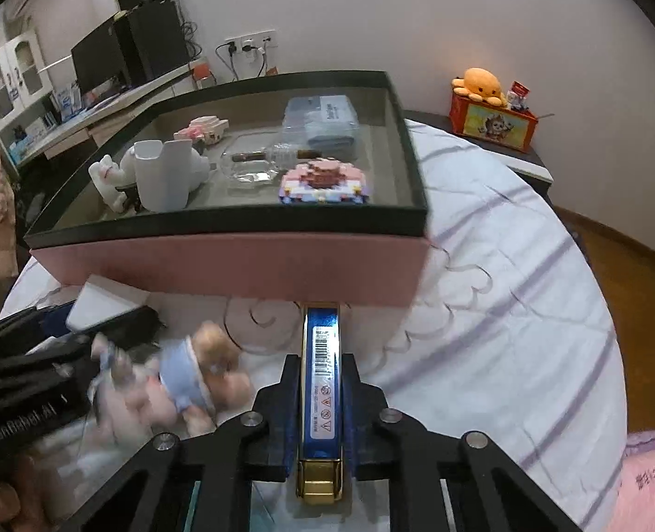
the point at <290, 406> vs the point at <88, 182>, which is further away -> The point at <88, 182>.
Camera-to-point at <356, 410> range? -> 0.077 m.
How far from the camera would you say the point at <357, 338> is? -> 0.127 m.
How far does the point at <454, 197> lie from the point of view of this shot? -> 0.185 m.
